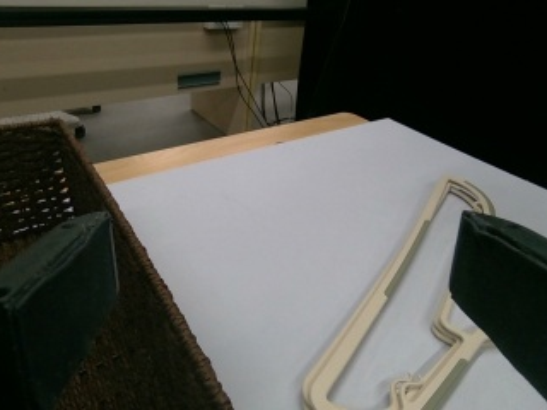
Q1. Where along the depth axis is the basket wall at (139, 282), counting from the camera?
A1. 201 millimeters

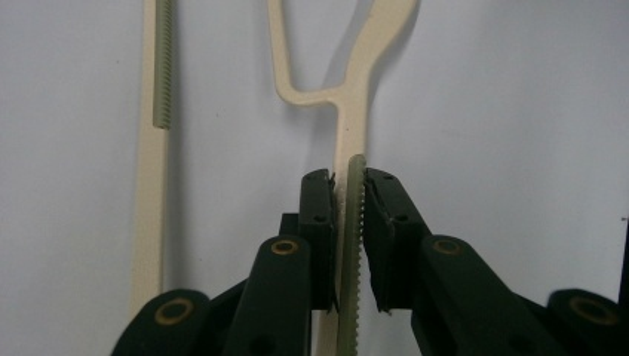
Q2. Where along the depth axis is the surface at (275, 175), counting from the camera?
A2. 132 millimeters

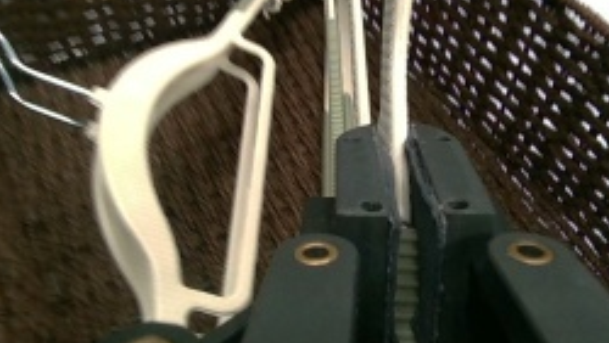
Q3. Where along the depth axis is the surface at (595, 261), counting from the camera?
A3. 278 millimeters

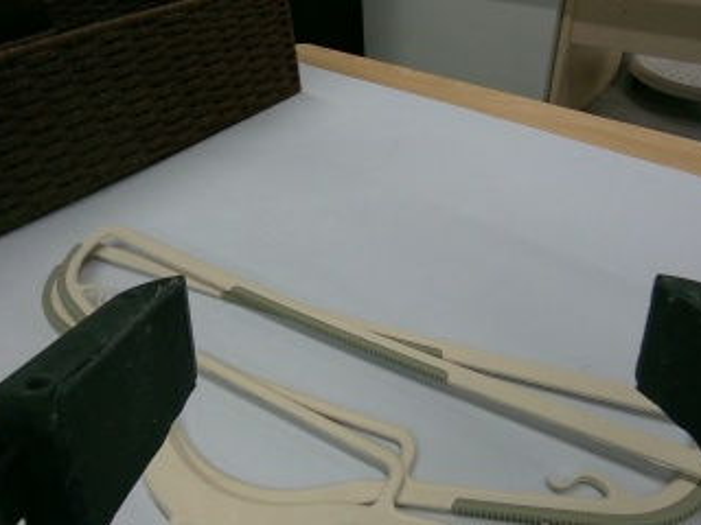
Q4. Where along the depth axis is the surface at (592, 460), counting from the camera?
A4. 214 millimeters

